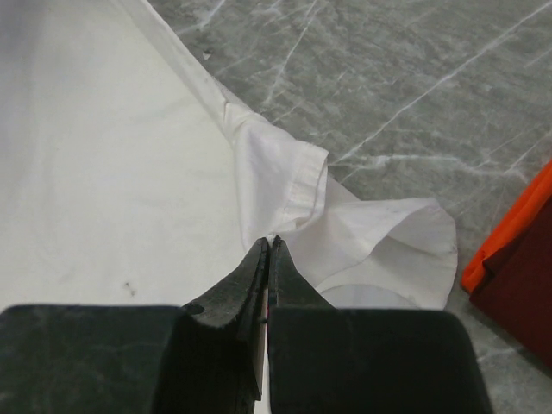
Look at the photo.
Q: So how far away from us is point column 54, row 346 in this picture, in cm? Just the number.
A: 3.2
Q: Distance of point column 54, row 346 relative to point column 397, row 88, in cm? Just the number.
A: 39.8
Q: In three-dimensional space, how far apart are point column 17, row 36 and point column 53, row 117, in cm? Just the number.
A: 12.2
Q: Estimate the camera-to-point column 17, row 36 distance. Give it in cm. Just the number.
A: 41.4
